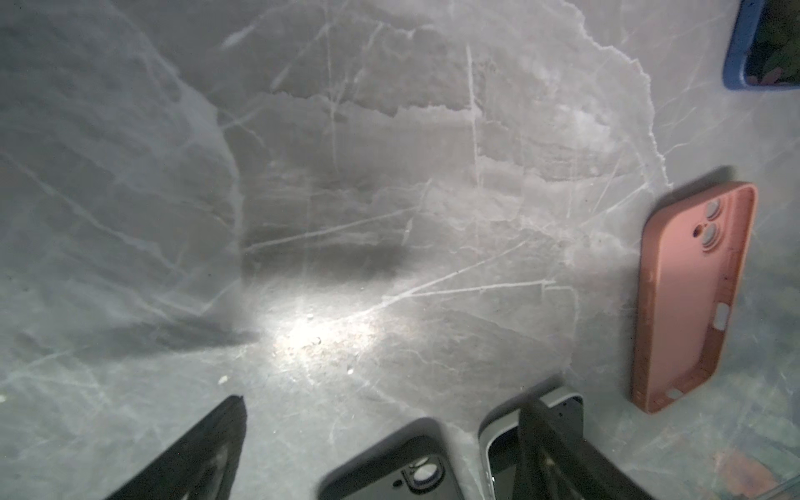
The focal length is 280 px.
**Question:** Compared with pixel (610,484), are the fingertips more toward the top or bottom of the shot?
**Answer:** Top.

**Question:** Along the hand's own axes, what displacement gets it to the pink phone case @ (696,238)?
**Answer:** Right: 0.199 m, up: 0.017 m and forward: 0.097 m.

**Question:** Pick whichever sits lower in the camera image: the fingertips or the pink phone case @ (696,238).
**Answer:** The fingertips.

